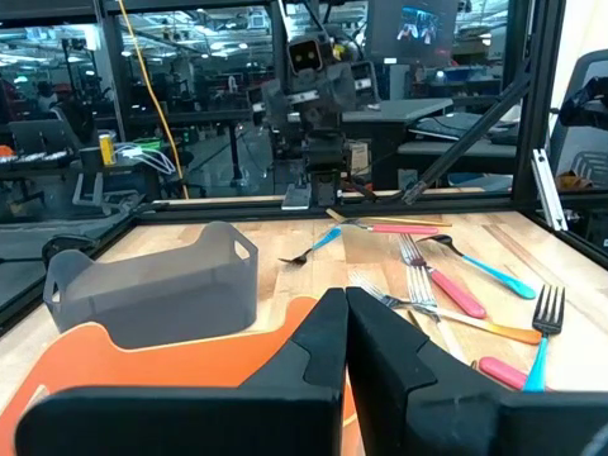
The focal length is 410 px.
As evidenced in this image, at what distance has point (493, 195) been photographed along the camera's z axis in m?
0.800

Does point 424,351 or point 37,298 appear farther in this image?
point 37,298

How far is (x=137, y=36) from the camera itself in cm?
350.9

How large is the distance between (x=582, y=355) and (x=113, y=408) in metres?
0.438

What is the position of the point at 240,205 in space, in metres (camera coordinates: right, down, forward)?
(-0.130, -0.045, 0.837)

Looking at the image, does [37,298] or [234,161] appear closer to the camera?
[37,298]

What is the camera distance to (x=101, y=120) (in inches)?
139.70

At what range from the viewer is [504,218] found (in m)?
0.723

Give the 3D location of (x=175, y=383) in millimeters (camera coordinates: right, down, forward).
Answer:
(-102, 123, 322)

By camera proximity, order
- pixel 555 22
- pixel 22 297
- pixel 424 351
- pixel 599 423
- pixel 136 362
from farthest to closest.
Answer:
pixel 555 22
pixel 22 297
pixel 136 362
pixel 424 351
pixel 599 423

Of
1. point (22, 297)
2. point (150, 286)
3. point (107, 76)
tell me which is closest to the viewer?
point (150, 286)

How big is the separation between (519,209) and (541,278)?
28.5 centimetres

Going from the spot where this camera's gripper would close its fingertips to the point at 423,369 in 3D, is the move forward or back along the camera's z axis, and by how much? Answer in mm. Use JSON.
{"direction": "back", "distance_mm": 47}

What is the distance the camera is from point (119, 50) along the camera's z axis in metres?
3.424

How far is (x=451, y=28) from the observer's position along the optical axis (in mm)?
1316

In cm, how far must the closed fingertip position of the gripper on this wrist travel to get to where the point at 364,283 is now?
41.6

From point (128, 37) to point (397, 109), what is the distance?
3.061 m

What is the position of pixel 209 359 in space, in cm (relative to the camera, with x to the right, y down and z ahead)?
(-7.6, 10.6, 32.9)

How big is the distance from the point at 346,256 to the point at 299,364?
53.8 cm

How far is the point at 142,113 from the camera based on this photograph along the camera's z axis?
11.350 feet

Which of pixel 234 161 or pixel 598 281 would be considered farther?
pixel 234 161

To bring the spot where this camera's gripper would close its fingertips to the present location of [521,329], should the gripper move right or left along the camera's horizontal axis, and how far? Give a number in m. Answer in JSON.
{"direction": "right", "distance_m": 0.209}

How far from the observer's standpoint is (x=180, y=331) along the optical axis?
41.0 centimetres

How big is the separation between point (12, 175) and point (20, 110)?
1.896 metres

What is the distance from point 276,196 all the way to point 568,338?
0.598 m

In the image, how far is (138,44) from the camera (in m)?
3.416

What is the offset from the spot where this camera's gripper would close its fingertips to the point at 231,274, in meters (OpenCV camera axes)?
(-0.084, 0.027, 0.307)
